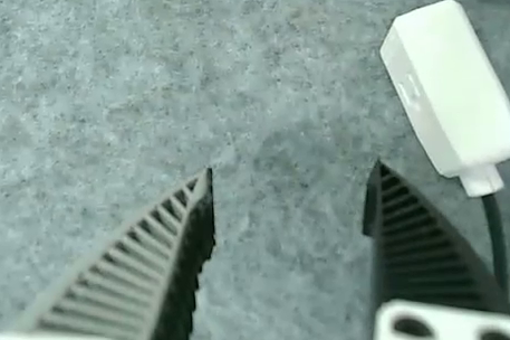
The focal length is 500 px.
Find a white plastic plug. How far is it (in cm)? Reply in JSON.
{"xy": [452, 95], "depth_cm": 14.3}
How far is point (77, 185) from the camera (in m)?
0.171
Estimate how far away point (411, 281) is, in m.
0.087
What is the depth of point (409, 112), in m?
0.166
